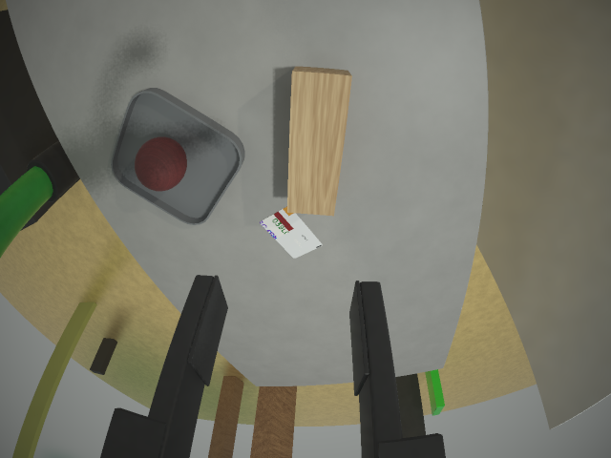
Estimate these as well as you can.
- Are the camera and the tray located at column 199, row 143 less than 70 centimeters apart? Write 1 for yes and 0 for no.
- 1
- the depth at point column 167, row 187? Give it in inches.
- 12.1 inches.
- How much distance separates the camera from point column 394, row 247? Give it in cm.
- 42.6 centimeters.
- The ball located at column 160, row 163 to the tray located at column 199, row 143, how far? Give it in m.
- 0.064 meters.
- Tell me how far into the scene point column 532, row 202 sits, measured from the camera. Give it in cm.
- 59.4 centimeters.
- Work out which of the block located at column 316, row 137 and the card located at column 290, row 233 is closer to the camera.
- The block.
